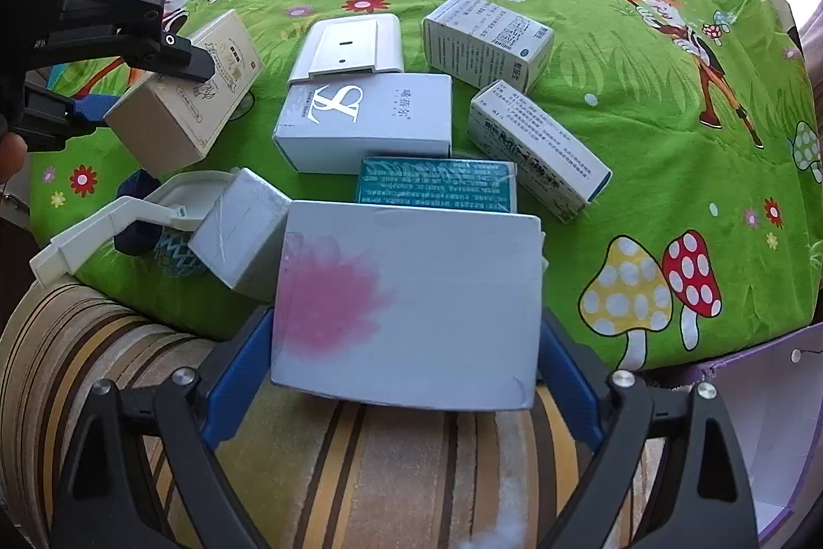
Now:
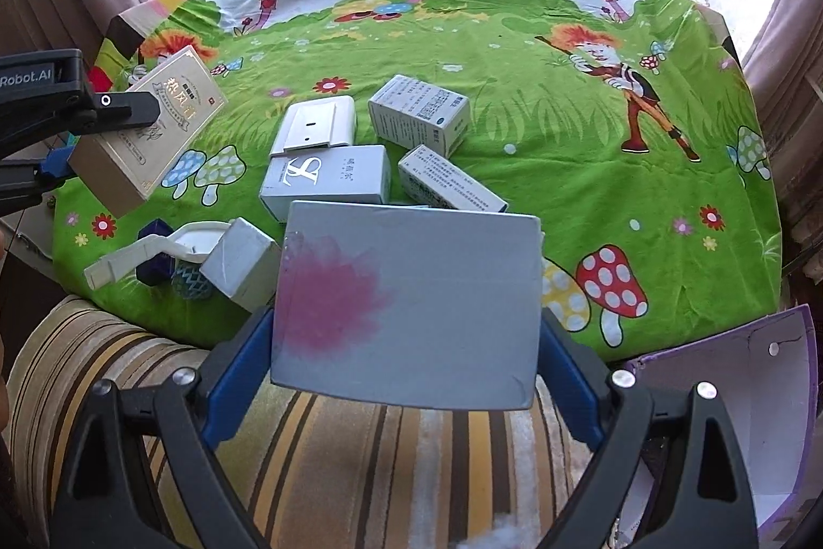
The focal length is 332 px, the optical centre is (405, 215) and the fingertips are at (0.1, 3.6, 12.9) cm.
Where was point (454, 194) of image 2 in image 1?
[548, 150]
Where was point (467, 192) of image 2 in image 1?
[564, 150]
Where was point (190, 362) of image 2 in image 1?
[189, 361]
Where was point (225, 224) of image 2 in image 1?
[226, 175]
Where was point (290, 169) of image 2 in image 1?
[318, 101]
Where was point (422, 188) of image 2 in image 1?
[503, 138]
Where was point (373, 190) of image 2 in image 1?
[438, 133]
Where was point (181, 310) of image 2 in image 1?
[170, 288]
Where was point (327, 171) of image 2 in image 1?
[373, 105]
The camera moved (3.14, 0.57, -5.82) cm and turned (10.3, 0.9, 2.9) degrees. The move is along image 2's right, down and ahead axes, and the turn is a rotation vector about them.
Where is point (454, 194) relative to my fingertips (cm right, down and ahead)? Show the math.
In image 1: (548, 150)
Lens distortion: too large to triangulate
Depth: about 20.0 cm
Right of the camera = (x - centre x) * depth / focal length = (454 - 405) * 20.0 / 332 = 3.0 cm
Down from the camera = (y - centre y) * depth / focal length = (194 - 215) * 20.0 / 332 = -1.3 cm
From the fingertips = (right, down, depth) - fingertips = (3.0, -1.3, 20.0) - (0.1, 3.6, 12.9) = (2.9, -4.9, 7.1) cm
Would closing now pinch that exact spot? no
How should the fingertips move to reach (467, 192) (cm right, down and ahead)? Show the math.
In image 1: (564, 150)
Lens distortion: too large to triangulate
Depth: about 20.0 cm
Right of the camera = (x - centre x) * depth / focal length = (467 - 405) * 20.0 / 332 = 3.7 cm
Down from the camera = (y - centre y) * depth / focal length = (192 - 215) * 20.0 / 332 = -1.4 cm
From the fingertips = (right, down, depth) - fingertips = (3.7, -1.4, 20.0) - (0.1, 3.6, 12.9) = (3.6, -5.0, 7.1) cm
Would closing now pinch that exact spot? no
